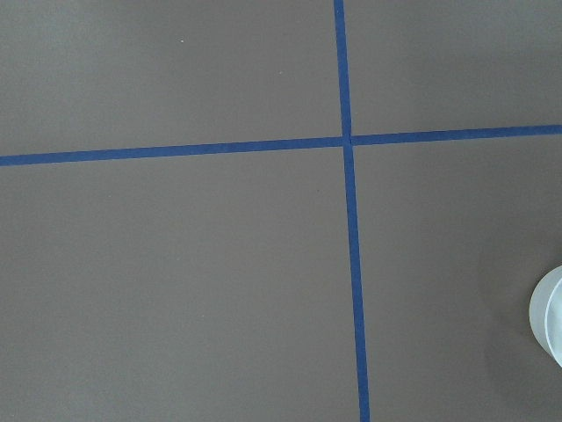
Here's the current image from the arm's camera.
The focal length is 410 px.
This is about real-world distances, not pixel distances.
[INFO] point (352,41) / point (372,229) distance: 7.4 inches
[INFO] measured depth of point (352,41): 16.0 inches
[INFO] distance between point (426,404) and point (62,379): 14.2 inches
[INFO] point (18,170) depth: 15.8 inches
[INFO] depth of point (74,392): 15.8 inches
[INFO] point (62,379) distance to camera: 15.8 inches
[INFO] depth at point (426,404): 15.9 inches
